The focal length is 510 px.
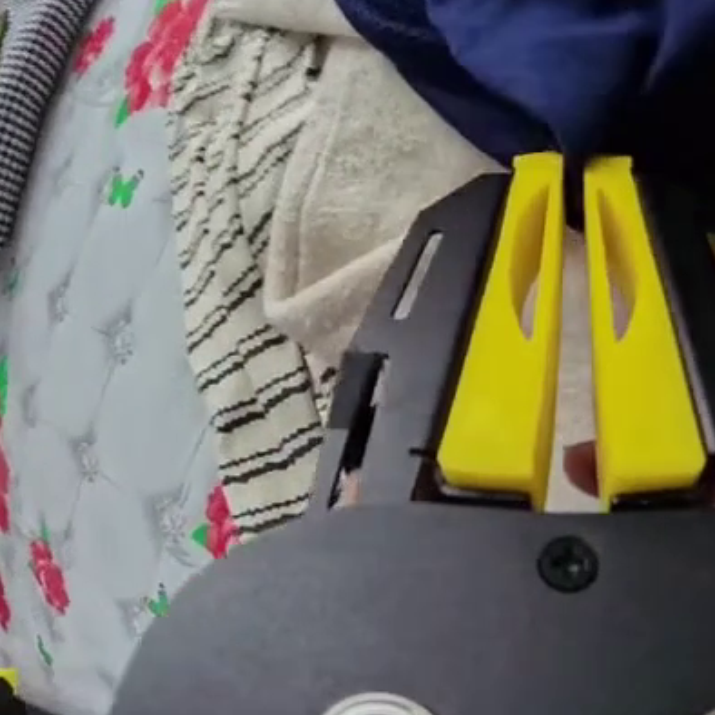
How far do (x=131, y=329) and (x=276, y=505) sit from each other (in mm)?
277

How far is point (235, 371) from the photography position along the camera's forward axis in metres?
0.427

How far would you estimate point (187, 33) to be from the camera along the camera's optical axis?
1.869 ft

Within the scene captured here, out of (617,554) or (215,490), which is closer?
(617,554)

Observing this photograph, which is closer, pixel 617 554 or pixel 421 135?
pixel 617 554

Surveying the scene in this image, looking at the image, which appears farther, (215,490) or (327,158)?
(215,490)

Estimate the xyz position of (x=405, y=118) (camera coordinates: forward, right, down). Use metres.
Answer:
(0.300, 0.025, -0.148)

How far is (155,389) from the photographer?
53.9 cm

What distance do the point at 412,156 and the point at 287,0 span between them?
0.655ft

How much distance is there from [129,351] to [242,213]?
0.260m

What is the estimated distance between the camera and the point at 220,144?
0.441 m

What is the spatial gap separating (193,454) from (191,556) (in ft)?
0.345

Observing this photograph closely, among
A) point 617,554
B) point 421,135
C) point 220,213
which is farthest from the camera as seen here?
point 220,213

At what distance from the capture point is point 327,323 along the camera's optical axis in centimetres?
34.2

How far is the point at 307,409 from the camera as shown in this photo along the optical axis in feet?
1.284

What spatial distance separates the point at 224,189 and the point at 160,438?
26.2 cm

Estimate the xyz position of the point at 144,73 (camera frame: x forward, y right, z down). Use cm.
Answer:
(61.2, -31.2, -33.8)

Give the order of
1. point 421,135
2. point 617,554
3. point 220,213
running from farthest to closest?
point 220,213 > point 421,135 > point 617,554

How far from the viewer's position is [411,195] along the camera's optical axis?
311 millimetres

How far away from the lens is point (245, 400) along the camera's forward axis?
0.422 metres

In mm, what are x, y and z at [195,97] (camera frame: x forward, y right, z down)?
(496, -187, -250)

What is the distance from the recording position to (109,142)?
0.636 meters

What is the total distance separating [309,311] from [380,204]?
8.4cm
